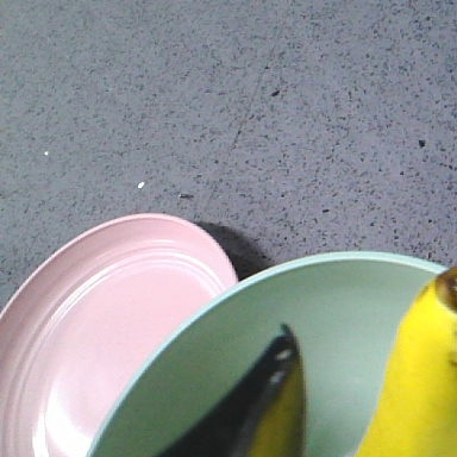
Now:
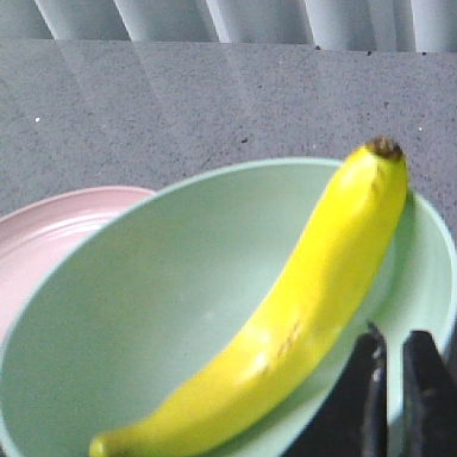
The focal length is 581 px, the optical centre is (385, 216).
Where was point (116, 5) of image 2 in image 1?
out of view
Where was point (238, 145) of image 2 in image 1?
[270, 102]
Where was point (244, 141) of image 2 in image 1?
[275, 92]
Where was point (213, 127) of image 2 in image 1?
[234, 74]
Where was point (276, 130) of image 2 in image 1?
[311, 68]
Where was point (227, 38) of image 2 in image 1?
out of view
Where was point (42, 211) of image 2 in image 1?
[70, 257]
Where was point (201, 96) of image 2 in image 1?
[209, 21]
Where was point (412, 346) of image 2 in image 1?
on the gripper
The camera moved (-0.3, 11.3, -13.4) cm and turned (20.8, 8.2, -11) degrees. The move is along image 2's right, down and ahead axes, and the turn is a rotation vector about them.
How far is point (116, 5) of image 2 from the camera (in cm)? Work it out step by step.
In image 1: out of view, so can't triangulate
Depth by eye ≈ 73.6 cm
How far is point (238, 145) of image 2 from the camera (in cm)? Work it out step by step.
In image 1: (270, 102)
Lens distortion: small
Without the rotation = (270, 102) rotated by (-20.8, -8.2, 11) degrees = (186, 285)
Disparity in y = 285 - 145 = 140 px
Pixels from centre = 285 - 216 = 69 px
Depth = (focal length × move down - pixels from centre × move ahead) / disparity = (581 × 11.3 - 69 × (-13.4)) / 140 = (6565.3 - (-924.6)) / 140 = 7489.9 / 140 = 53.5 cm
